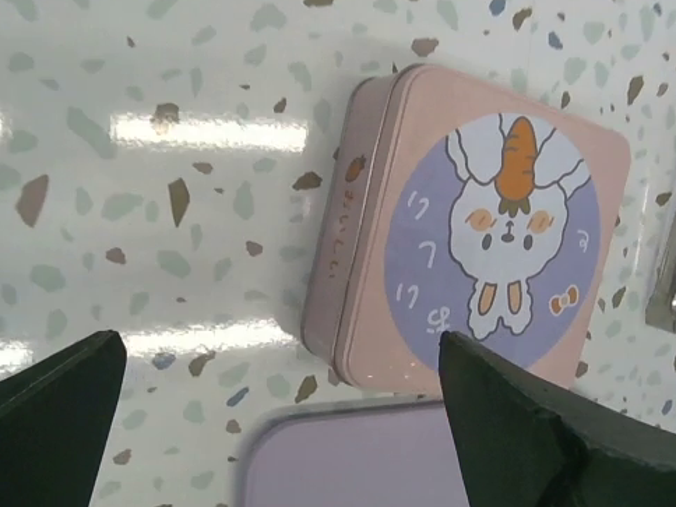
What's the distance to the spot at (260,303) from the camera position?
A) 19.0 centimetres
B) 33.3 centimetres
B) 33.3 centimetres
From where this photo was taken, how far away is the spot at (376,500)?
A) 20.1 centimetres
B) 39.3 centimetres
B) 39.3 centimetres
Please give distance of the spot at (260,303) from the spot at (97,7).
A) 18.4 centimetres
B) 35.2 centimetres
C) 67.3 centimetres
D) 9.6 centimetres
A) 18.4 centimetres
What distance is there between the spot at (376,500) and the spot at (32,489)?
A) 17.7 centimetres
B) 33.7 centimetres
B) 33.7 centimetres
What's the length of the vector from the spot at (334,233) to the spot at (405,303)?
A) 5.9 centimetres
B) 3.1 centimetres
A) 5.9 centimetres
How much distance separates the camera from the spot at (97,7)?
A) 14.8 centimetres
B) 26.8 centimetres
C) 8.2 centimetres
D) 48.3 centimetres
B) 26.8 centimetres
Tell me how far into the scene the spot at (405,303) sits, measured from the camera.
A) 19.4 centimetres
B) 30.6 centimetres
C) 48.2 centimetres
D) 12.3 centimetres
B) 30.6 centimetres
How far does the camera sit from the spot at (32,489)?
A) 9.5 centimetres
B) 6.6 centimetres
A) 9.5 centimetres
